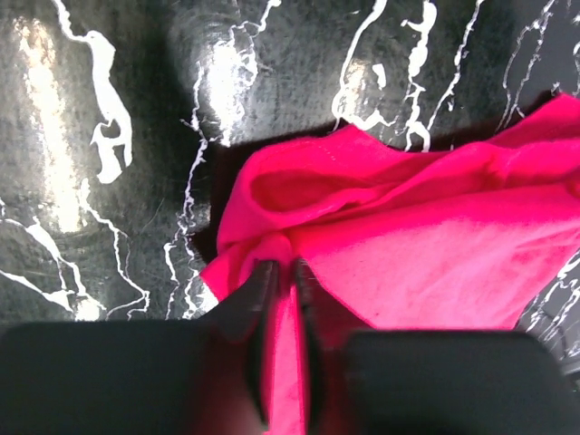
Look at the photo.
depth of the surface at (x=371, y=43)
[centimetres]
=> 14.6
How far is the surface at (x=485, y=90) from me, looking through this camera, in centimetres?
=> 18.1
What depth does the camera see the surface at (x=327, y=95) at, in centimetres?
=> 15.1
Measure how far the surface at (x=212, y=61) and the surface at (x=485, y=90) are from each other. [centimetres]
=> 14.0
